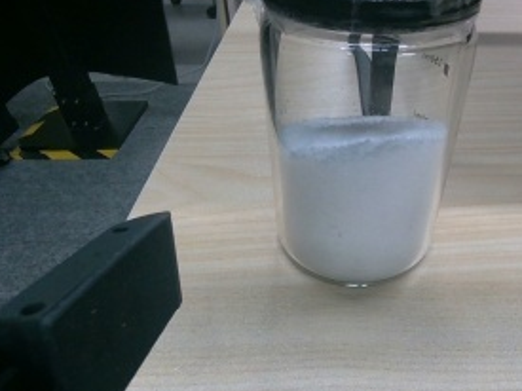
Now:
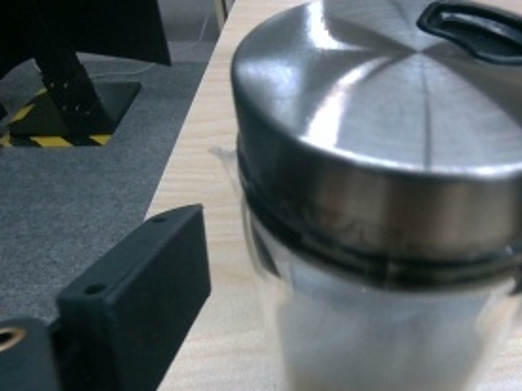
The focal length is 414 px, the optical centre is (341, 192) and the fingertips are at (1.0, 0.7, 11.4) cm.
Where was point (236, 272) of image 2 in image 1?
[239, 172]
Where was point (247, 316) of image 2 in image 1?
[253, 201]
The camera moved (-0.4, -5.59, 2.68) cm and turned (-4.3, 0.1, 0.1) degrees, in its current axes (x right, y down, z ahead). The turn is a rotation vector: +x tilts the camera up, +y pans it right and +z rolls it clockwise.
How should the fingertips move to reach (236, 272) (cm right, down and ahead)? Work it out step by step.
In image 1: (239, 172)
Lens distortion: small
Without the rotation = (239, 172) rotated by (4.3, -0.1, -0.1) degrees = (238, 141)
Parallax in y = 141 - 272 = -131 px
Pixels from centre = 141 - 192 = -51 px
Depth = (focal length · move down - pixels from centre · move ahead) / parallax = (414 · (-5.59) - (-51) · 2.68) / (-131) = (-2314.26 - (-136.68)) / (-131) = -2177.58 / (-131) = 16.6 cm
Right of the camera = (x - centre x) · depth / focal length = (236 - 341) · 16.6 / 414 = -4.2 cm
Down from the camera = (y - centre y) · depth / focal length = (272 - 192) · 16.6 / 414 = 3.2 cm
Offset = (right, down, depth) - fingertips = (-4.2, 3.2, 16.6) - (1.0, 0.7, 11.4) = (-5.2, 2.5, 5.2) cm
Between the fingers? no
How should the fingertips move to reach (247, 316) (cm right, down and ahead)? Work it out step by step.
In image 1: (253, 201)
Lens distortion: small
Without the rotation = (253, 201) rotated by (4.3, -0.1, -0.1) degrees = (252, 170)
Parallax in y = 170 - 316 = -146 px
Pixels from centre = 170 - 192 = -22 px
Depth = (focal length · move down - pixels from centre · move ahead) / parallax = (414 · (-5.59) - (-22) · 2.68) / (-146) = (-2314.26 - (-58.96)) / (-146) = -2255.3 / (-146) = 15.4 cm
Right of the camera = (x - centre x) · depth / focal length = (247 - 341) · 15.4 / 414 = -3.5 cm
Down from the camera = (y - centre y) · depth / focal length = (316 - 192) · 15.4 / 414 = 4.6 cm
Offset = (right, down, depth) - fingertips = (-3.5, 4.6, 15.4) - (1.0, 0.7, 11.4) = (-4.5, 3.9, 4.0) cm
Between the fingers? no
